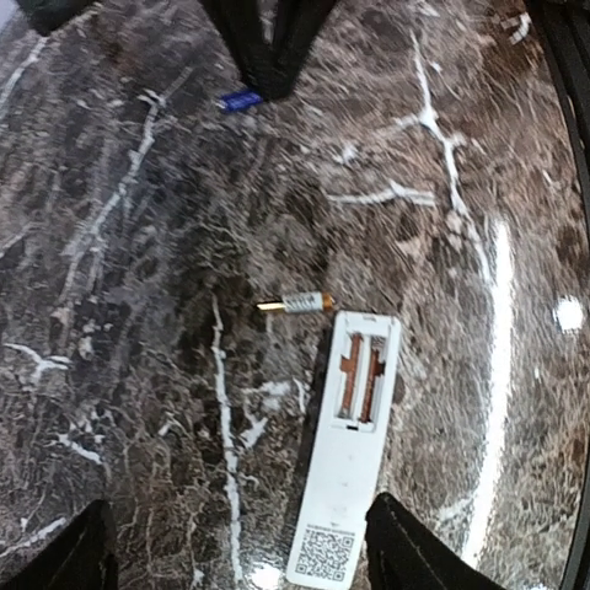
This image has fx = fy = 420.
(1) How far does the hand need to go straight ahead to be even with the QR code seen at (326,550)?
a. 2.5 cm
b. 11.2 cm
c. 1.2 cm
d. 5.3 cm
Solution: d
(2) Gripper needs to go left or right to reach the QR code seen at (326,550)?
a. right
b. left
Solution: a
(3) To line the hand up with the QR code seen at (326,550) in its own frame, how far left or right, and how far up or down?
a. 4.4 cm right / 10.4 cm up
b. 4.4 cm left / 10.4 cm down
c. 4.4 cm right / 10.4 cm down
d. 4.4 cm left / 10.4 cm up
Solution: c
